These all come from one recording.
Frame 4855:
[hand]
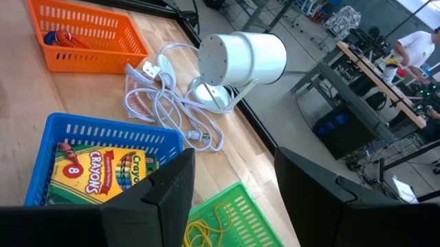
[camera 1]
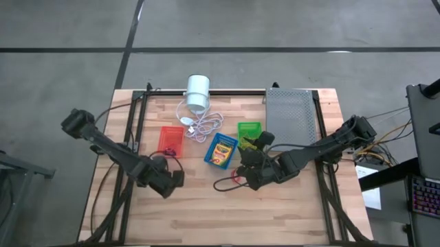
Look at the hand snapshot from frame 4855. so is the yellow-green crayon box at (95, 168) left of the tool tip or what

Yes

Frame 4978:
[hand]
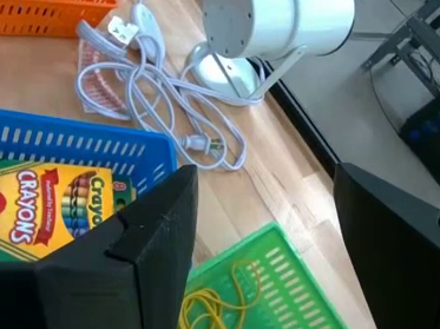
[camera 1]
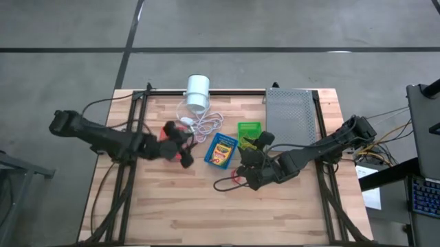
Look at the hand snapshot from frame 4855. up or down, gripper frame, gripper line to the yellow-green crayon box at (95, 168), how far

Down 79 mm

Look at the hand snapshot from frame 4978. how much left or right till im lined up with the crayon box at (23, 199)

Left 150 mm

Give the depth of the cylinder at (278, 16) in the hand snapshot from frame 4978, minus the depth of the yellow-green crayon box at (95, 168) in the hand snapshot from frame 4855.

140 mm

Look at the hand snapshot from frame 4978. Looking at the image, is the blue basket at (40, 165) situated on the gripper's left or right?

Left

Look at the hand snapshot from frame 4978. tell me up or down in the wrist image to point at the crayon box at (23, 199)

Down

